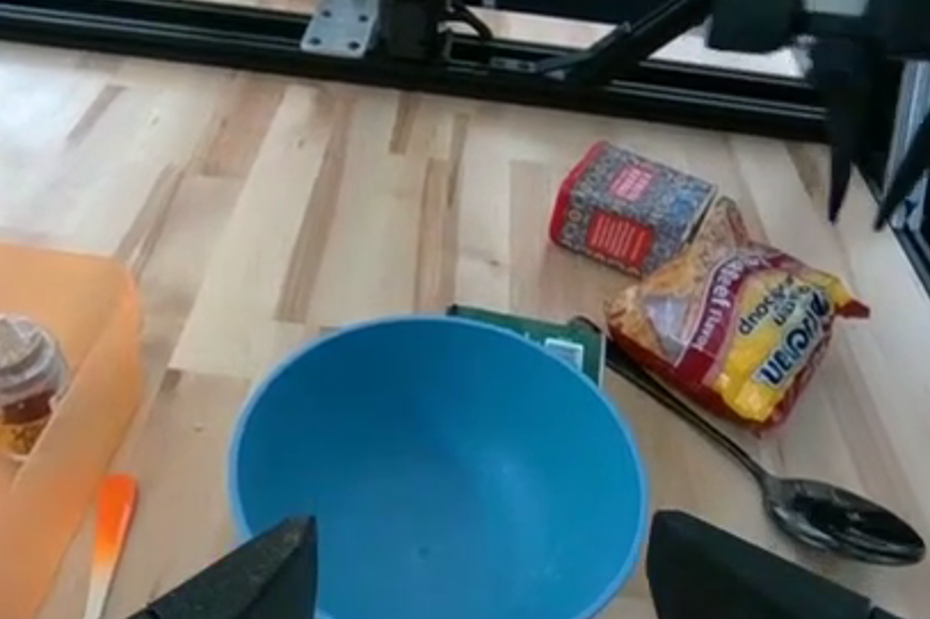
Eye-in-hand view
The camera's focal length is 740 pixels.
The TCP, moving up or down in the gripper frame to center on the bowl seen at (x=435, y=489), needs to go 9 cm down.
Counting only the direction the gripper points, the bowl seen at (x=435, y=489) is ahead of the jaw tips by 20 cm.
